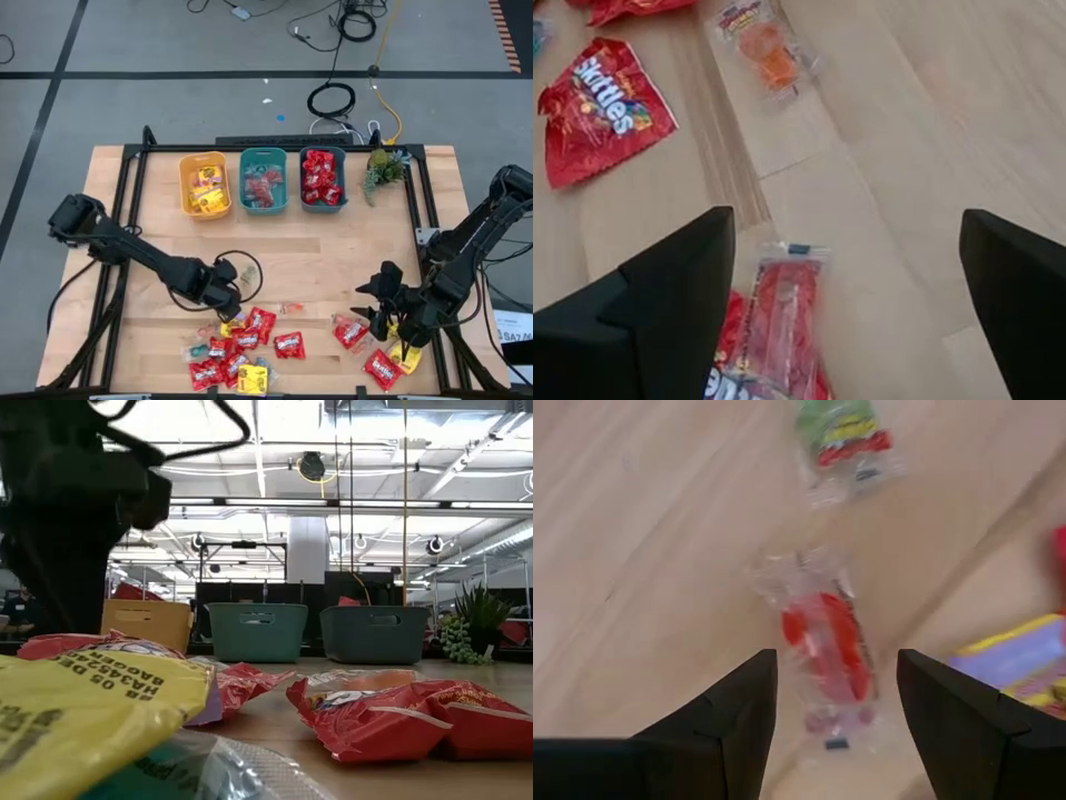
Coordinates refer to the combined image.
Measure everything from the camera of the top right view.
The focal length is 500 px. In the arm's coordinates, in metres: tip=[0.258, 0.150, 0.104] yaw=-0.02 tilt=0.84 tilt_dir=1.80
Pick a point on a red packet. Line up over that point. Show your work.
Red packet: pixel (608, 107)
Where the gripper would land: (898, 296)
Error right in the picture ≈ -0.147 m
Error up in the picture ≈ 0.100 m
Picture right, in the arm's axes = (cos(yaw), sin(yaw)) = (cos(-0.02), sin(-0.02)) = (1.000, -0.020)
Picture up, in the arm's axes = (-sin(yaw), cos(yaw)) = (0.020, 1.000)
Move = error right × picture right + error up × picture up = -0.147 × (1.000, -0.020) + 0.100 × (0.020, 1.000) = (-0.145, 0.103) m
New position = tip + move = (0.258, 0.150) + (-0.145, 0.103) = (0.113, 0.253) m
Length of the move = √((-0.145)² + 0.103²) = 0.178 m
Lined up before the move (within 0.02 m)? 0.178 ≥ 0.02, so no
